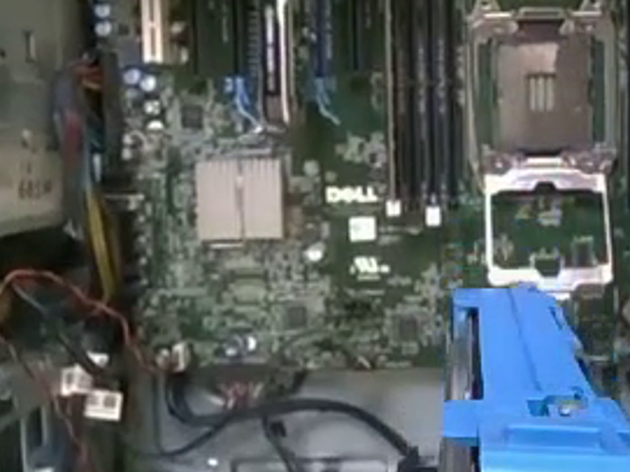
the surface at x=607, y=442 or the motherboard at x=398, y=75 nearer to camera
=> The surface at x=607, y=442.
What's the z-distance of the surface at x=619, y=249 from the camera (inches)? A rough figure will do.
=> Approx. 19 inches.
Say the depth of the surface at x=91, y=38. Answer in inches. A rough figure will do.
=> Approx. 20 inches.
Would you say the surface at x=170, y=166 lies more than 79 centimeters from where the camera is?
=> No.
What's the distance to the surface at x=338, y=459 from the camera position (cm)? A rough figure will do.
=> Approx. 51 centimeters.
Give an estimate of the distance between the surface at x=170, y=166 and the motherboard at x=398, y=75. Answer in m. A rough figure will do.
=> Approx. 0.13 meters.
